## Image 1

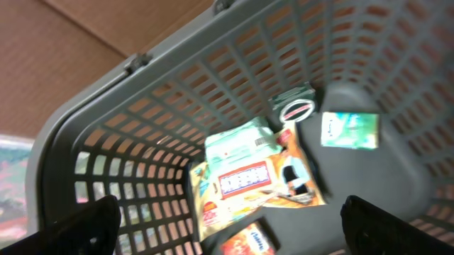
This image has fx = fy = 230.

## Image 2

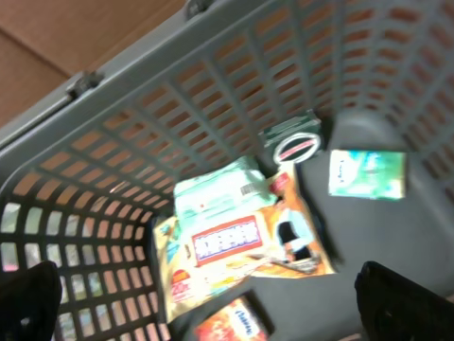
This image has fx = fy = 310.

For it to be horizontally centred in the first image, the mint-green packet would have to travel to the left.
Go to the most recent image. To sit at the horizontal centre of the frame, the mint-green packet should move left.
